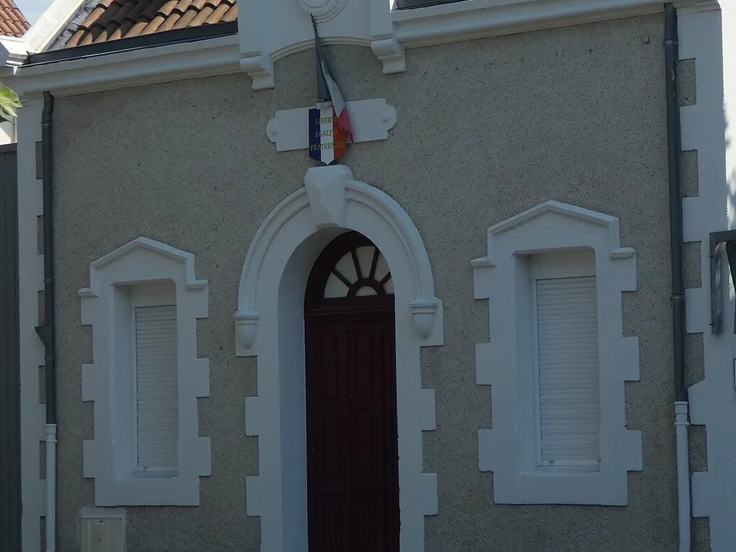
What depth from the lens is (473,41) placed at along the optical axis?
49.7 ft

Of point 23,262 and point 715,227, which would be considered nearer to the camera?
point 715,227

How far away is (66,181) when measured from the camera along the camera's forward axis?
17845 millimetres

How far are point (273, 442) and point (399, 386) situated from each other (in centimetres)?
135

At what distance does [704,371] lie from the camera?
1384cm

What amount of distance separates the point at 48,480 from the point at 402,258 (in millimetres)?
4350

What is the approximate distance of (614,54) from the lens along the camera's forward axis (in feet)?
47.2

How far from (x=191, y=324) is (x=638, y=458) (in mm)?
4562

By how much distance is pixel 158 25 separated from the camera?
57.1 feet

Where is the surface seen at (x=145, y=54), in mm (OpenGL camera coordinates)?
(-1961, 1961, -16966)

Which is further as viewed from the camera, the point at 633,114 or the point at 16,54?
the point at 16,54

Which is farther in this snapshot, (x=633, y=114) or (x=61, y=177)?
(x=61, y=177)

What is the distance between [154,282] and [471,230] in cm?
354

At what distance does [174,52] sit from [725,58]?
520cm

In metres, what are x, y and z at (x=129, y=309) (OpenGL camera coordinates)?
(-2.18, -0.30, -17.62)

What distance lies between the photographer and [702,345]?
13878mm

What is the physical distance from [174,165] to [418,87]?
8.82 feet

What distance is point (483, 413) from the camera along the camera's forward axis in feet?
49.1

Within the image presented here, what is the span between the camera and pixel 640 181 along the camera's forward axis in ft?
46.7

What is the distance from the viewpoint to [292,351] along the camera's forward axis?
646 inches

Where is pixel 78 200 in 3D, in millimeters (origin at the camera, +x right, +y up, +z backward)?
(-2658, 698, -17746)
